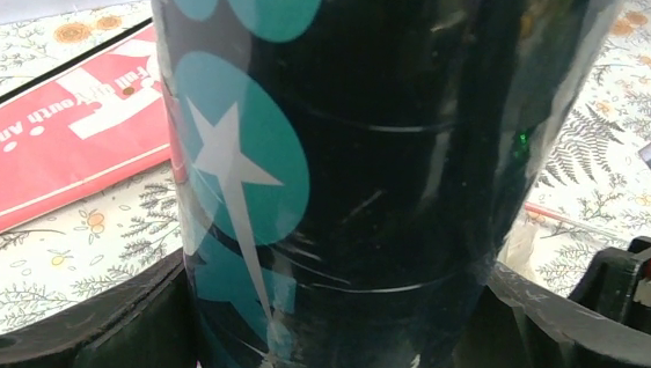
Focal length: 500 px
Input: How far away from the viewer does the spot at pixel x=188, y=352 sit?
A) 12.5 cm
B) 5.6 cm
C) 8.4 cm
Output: A
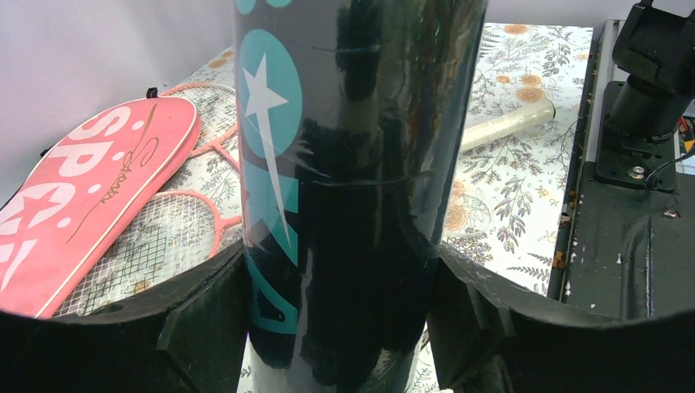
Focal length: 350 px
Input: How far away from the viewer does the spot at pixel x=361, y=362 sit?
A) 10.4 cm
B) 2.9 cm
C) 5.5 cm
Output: A
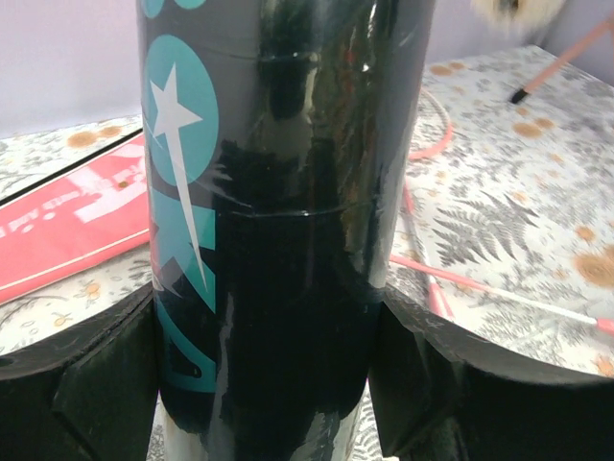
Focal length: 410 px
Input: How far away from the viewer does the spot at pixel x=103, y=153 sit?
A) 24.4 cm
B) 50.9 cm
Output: B
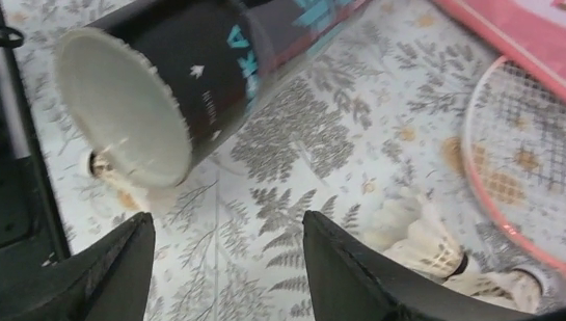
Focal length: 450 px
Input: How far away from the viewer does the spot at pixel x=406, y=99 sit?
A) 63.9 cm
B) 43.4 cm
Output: B
